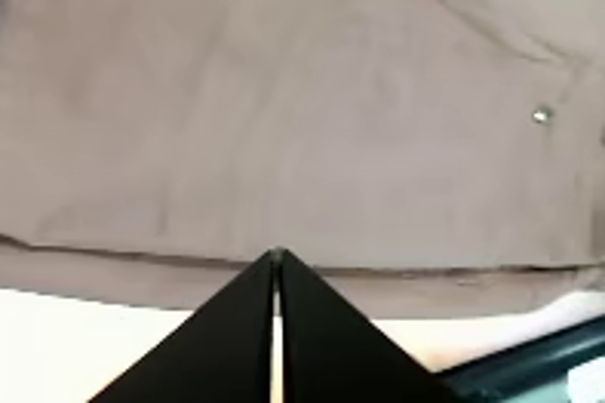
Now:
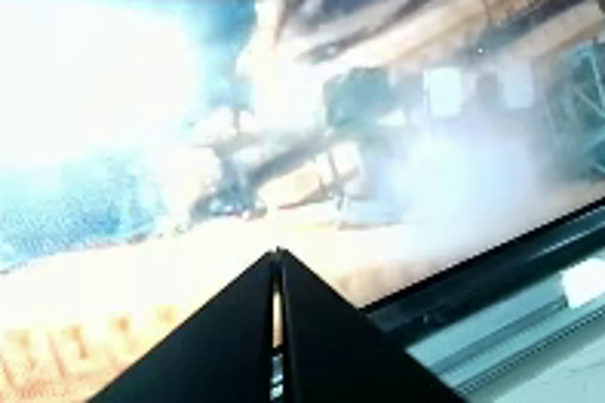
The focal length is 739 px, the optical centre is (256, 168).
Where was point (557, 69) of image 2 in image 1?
out of view
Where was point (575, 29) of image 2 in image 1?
out of view
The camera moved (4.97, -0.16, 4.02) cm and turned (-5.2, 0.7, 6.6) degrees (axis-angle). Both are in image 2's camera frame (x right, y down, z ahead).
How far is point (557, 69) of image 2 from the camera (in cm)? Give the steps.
Same point in image 1: out of view, so can't triangulate
Depth: about 38.7 cm
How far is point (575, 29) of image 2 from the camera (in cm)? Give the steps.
Same point in image 1: out of view, so can't triangulate
Depth: about 39.2 cm
